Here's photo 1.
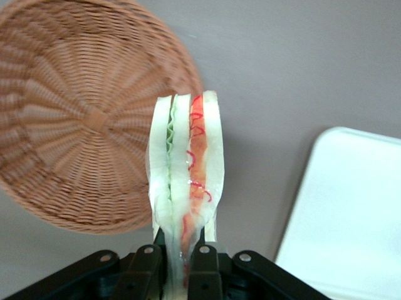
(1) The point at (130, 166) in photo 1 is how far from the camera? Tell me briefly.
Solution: Estimated at 34.0 centimeters.
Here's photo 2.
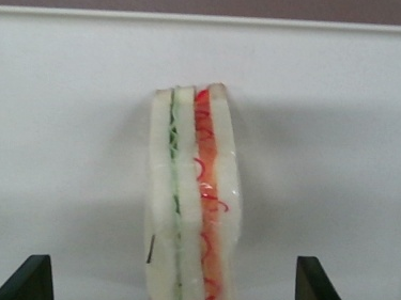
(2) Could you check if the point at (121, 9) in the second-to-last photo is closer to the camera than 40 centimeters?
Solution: Yep
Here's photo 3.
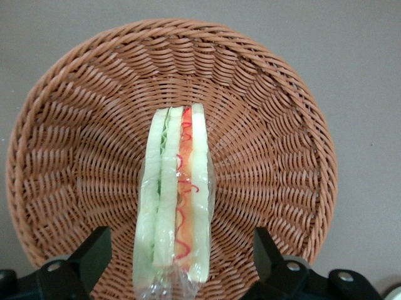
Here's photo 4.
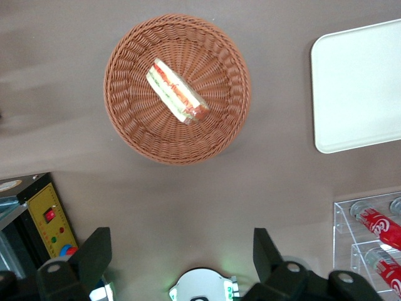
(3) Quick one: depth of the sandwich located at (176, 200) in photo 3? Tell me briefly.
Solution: Close to 16.9 centimeters.
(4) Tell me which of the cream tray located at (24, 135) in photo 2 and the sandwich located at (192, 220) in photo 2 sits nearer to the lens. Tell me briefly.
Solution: The sandwich, it seems.
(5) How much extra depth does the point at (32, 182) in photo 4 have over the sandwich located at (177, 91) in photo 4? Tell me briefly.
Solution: Roughly 9.4 centimeters farther from the camera.
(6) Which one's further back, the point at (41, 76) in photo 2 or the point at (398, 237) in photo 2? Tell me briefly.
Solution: The point at (398, 237) in photo 2 sits farther back.
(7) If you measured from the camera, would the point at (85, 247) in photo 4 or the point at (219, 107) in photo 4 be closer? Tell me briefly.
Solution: I'd say the point at (85, 247) in photo 4.
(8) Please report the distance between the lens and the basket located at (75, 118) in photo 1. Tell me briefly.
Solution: Somewhere near 32.8 centimeters.
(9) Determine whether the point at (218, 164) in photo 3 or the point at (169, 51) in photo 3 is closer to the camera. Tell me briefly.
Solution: Looks like the point at (169, 51) in photo 3.
